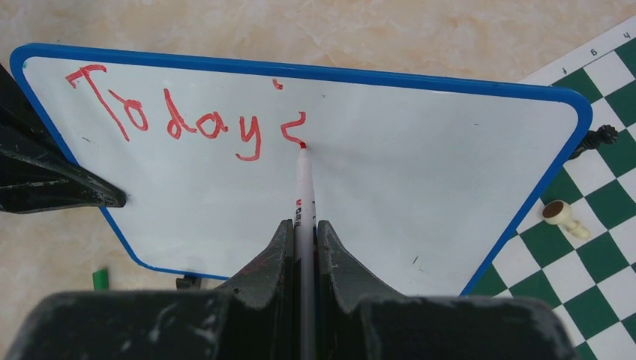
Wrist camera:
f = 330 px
<question>What is the range offset of the spot at (16, 273) behind the spot at (175, 258)? Tell me briefly.</question>
<answer>Around 4.4 cm deeper.</answer>
<question>I'd like the distance from the camera to the spot at (337, 46). Tell me briefly.</question>
<answer>About 34.8 cm.</answer>
<question>Please compute the straight-line distance between the spot at (412, 98) and the spot at (175, 258). Tell me briefly.</question>
<answer>24.3 cm or so.</answer>
<question>how far is it the spot at (508, 44) to the spot at (337, 46)
Tell me briefly.</question>
<answer>About 18.1 cm, straight-line.</answer>
<question>In the actual world, the spot at (16, 273) is how far from the spot at (98, 97)? Tell me briefly.</question>
<answer>The distance is about 28.3 cm.</answer>
<question>Give me the range from the camera to the spot at (113, 154). Tell me briefly.</question>
<answer>Its depth is about 20.7 cm.</answer>
<question>Is it the spot at (508, 44) or the spot at (98, 97) that's closer to the camera? Tell me briefly.</question>
<answer>It's the spot at (98, 97).</answer>
